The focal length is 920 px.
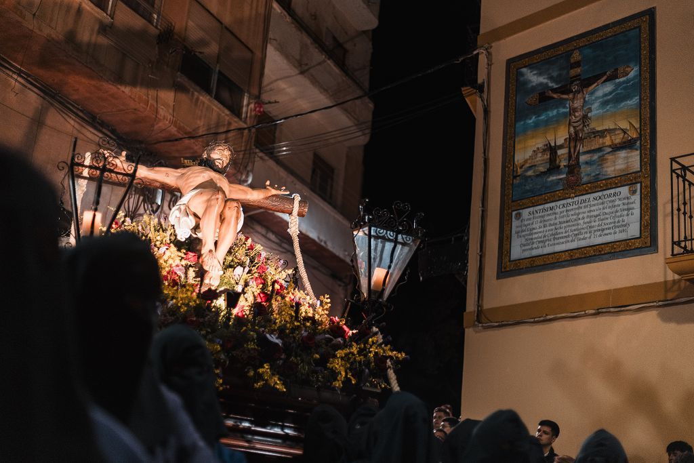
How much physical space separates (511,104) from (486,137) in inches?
22.2

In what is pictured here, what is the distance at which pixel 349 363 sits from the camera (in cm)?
509

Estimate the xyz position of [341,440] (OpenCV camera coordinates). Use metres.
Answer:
(-0.03, 0.96, 4.21)

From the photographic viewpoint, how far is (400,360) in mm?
5895

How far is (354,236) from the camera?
6883mm

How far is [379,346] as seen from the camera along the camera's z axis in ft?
17.8

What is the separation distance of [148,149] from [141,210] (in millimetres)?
969

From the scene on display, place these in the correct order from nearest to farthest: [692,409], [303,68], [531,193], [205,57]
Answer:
[692,409] → [531,193] → [205,57] → [303,68]

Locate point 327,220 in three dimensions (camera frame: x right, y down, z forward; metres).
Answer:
(-0.39, -0.22, 18.67)

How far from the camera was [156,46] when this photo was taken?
13.1 metres

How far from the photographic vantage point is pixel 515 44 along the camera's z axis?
1237 cm

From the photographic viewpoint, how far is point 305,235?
1761 cm

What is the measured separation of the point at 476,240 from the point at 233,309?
7.16m

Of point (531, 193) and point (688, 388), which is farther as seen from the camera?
point (531, 193)

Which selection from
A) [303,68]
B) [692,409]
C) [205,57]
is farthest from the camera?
[303,68]

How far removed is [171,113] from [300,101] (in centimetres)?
599

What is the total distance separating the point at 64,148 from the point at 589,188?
22.4 ft

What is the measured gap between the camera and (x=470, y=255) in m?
11.9

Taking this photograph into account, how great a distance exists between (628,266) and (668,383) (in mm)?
1335

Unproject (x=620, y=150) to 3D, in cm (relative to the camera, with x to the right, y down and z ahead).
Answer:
(313, -93, 1055)

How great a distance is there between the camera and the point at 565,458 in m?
7.65

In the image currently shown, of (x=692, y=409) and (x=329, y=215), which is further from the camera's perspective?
(x=329, y=215)

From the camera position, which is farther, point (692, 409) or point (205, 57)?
point (205, 57)
